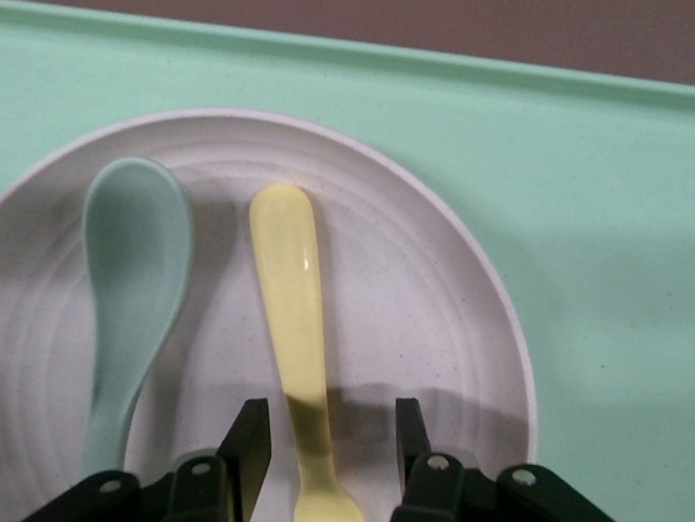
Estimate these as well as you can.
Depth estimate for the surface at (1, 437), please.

Approximately 175 mm

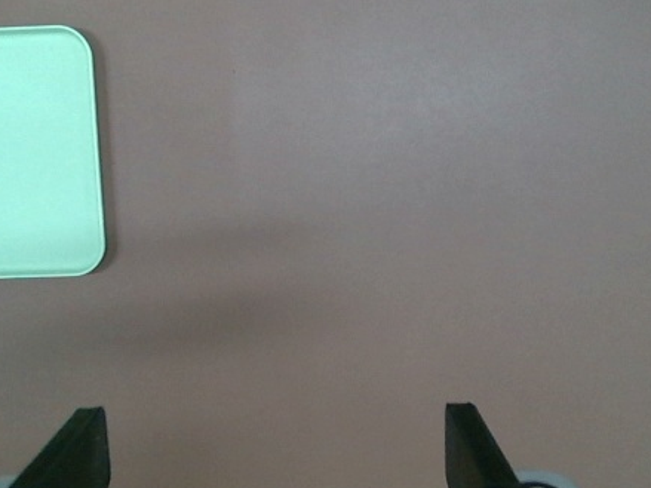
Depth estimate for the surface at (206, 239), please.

Approximately 624 mm

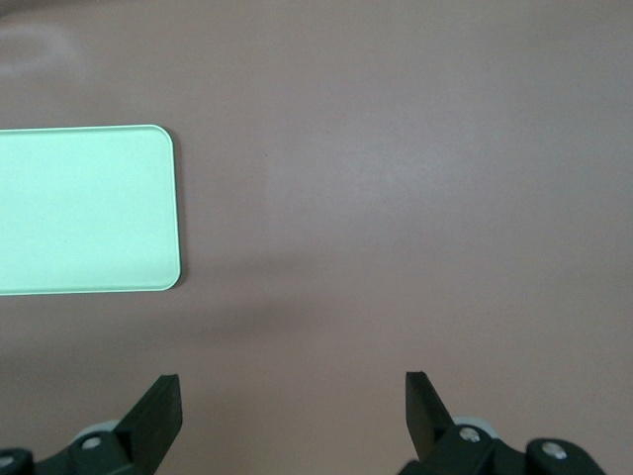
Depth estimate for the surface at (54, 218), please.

Approximately 617 mm

